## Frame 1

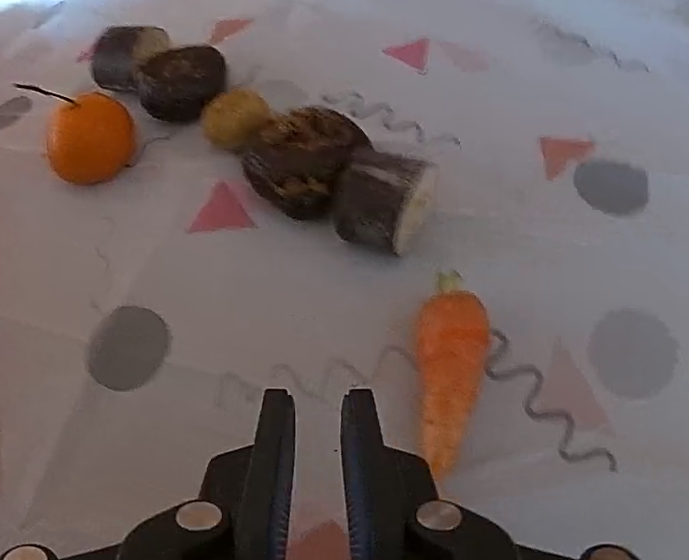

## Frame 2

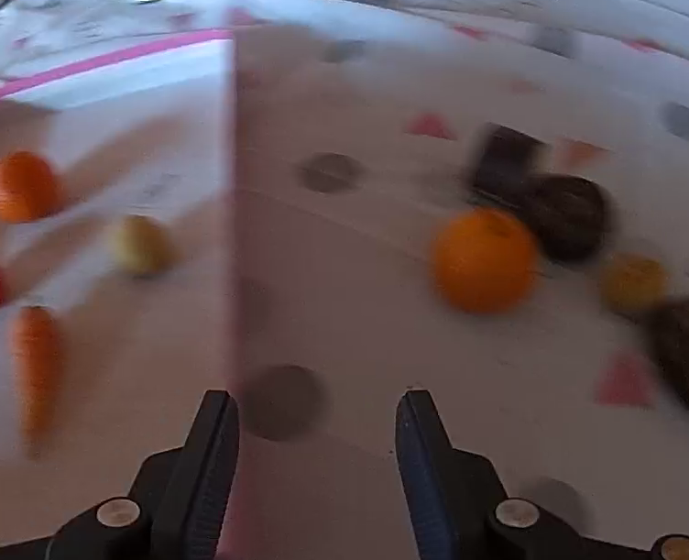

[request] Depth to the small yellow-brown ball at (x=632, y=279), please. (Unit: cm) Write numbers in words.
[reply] Twenty centimetres.
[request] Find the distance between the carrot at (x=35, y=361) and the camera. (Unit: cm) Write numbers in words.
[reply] Nineteen centimetres.
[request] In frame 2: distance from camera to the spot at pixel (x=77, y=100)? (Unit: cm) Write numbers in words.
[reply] Thirty-three centimetres.
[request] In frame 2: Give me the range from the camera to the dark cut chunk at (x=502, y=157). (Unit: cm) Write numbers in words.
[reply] Twenty-three centimetres.
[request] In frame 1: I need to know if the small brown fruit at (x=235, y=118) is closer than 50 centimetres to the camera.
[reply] Yes.
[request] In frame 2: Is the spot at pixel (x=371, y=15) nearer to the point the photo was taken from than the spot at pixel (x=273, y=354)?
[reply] No.
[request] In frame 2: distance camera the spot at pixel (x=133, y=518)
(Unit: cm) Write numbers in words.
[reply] Seven centimetres.
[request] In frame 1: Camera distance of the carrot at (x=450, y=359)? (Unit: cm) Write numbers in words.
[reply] Fifteen centimetres.
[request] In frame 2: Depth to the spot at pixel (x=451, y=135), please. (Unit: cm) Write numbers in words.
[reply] Twenty-eight centimetres.
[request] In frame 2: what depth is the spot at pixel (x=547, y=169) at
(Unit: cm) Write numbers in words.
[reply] Twenty-seven centimetres.
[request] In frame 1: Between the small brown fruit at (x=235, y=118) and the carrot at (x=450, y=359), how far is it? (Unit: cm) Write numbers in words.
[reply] Thirteen centimetres.
